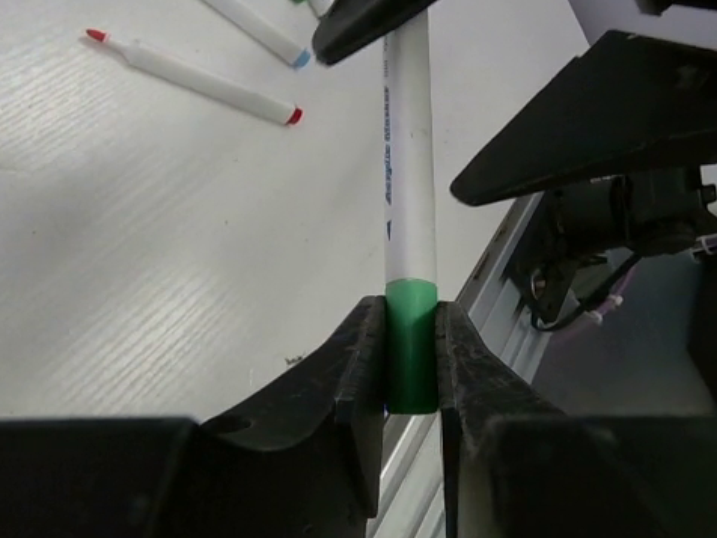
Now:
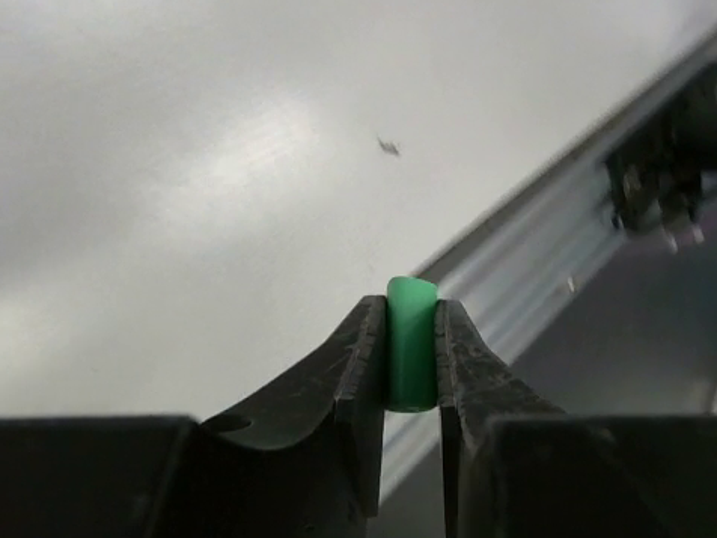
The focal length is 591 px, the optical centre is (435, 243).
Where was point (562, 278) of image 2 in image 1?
hidden
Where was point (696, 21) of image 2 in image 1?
hidden
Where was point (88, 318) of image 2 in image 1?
out of view
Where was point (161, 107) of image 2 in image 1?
hidden
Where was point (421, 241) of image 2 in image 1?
hidden
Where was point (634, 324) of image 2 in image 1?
[589, 404]
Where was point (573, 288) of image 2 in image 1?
hidden
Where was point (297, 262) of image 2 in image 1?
hidden
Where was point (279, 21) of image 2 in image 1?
[152, 295]
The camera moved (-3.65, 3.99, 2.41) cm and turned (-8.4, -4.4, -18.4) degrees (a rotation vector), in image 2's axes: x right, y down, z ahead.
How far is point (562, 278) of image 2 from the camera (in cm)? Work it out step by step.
Match in image 1: hidden, so can't triangulate
Depth by eye ~ 42.9 cm
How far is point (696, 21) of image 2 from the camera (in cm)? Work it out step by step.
Match in image 1: hidden, so can't triangulate
Depth by eye ~ 50.9 cm
